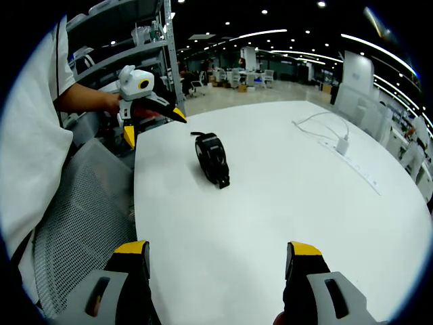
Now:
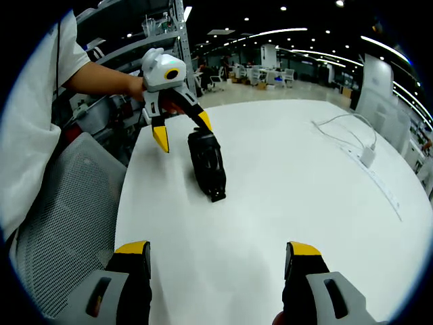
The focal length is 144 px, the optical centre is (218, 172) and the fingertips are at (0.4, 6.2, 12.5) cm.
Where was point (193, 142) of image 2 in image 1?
[201, 143]
